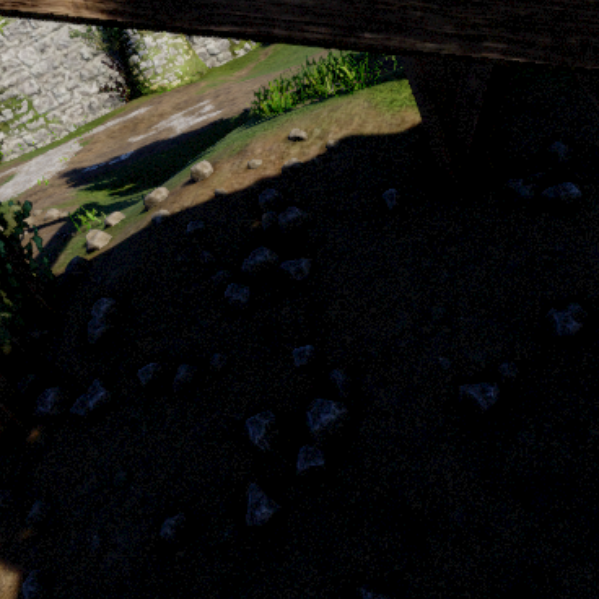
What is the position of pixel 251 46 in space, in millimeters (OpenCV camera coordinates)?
(-2366, -12709, 24781)

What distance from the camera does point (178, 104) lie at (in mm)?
19926

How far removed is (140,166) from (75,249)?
7300 millimetres

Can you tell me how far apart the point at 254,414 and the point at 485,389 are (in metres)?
1.71

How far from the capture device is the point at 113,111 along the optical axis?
23.5 m

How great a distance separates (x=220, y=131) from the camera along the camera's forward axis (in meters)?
14.2

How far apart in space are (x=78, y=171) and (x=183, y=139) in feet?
11.9

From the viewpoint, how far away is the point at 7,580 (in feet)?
13.4

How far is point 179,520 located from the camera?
147 inches

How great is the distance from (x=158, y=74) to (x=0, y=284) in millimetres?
21011

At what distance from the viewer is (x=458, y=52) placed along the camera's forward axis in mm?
1062

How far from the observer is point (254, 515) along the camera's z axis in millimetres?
3453

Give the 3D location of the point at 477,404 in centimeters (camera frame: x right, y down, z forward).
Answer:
(114, 65, 338)

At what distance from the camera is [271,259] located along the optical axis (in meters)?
4.97

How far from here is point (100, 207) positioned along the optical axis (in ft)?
36.0

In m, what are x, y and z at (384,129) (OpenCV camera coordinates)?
(0.96, -1.91, 5.57)
